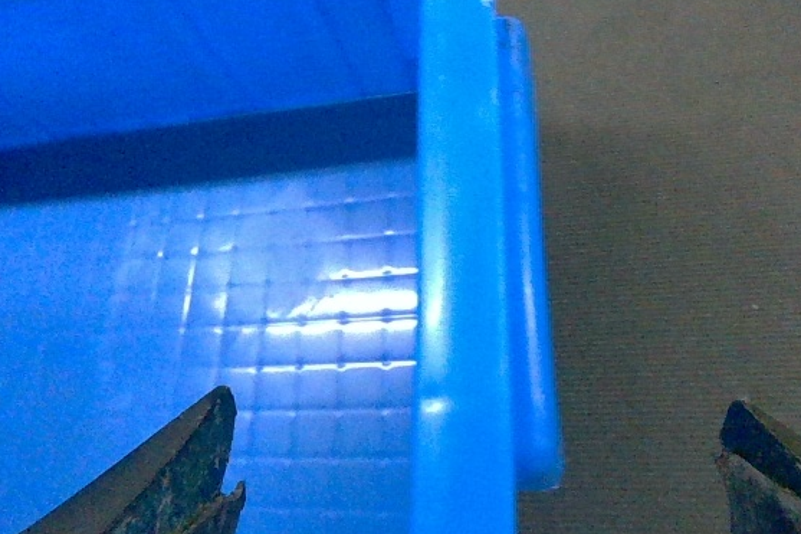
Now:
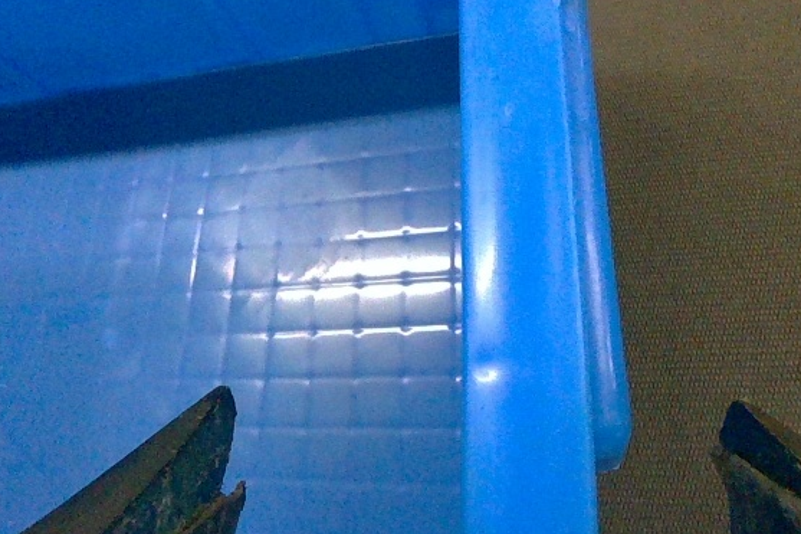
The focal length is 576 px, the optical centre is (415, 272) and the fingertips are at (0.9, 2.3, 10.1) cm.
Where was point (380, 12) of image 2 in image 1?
[366, 69]
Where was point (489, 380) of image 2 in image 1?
[433, 411]
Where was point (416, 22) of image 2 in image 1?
[399, 78]
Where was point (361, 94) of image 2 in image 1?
[348, 143]
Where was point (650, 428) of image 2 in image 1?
[611, 456]
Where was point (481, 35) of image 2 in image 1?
[434, 127]
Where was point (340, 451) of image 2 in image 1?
[322, 479]
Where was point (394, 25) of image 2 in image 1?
[380, 81]
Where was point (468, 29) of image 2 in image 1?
[425, 120]
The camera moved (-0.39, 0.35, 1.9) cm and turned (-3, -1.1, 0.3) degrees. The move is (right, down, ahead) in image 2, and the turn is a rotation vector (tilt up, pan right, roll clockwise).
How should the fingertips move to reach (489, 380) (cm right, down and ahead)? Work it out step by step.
Match in image 1: (433, 411)
Lens distortion: small
Corrected for the turn = (433, 411) rotated by (3, 1.1, -0.3) degrees = (444, 379)
Shift in x = 444 - 489 = -45 px
Pixels from centre = 444 - 415 = 29 px
Depth = (focal length * move right - pixels from centre * move ahead) / shift = (576 * (-0.39) - 29 * 1.9) / (-45) = (-224.64 - 55.1) / (-45) = -279.74 / (-45) = 6.2 cm
Right of the camera = (x - centre x) * depth / focal length = (489 - 415) * 6.2 / 576 = 0.8 cm
Down from the camera = (y - centre y) * depth / focal length = (380 - 272) * 6.2 / 576 = 1.2 cm
Offset = (right, down, depth) - fingertips = (0.8, 1.2, 6.2) - (0.9, 2.3, 10.1) = (-0.1, -1.1, -3.9) cm
Between the fingers? no
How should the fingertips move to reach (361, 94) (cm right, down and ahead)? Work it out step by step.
Match in image 1: (348, 143)
Lens distortion: small
Corrected for the turn = (348, 143) rotated by (3, 1.1, -0.3) degrees = (358, 112)
Shift in y = 112 - 94 = 18 px
Pixels from centre = 112 - 272 = -160 px
Depth = (focal length * move down - pixels from centre * move ahead) / shift = (576 * 0.35 - (-160) * 1.9) / 18 = (201.6 - (-304)) / 18 = 505.6 / 18 = 28.1 cm
Right of the camera = (x - centre x) * depth / focal length = (361 - 415) * 28.1 / 576 = -2.6 cm
Down from the camera = (y - centre y) * depth / focal length = (94 - 272) * 28.1 / 576 = -8.7 cm
Offset = (right, down, depth) - fingertips = (-2.6, -8.7, 28.1) - (0.9, 2.3, 10.1) = (-3.5, -11.0, 18.0) cm
Between the fingers? no
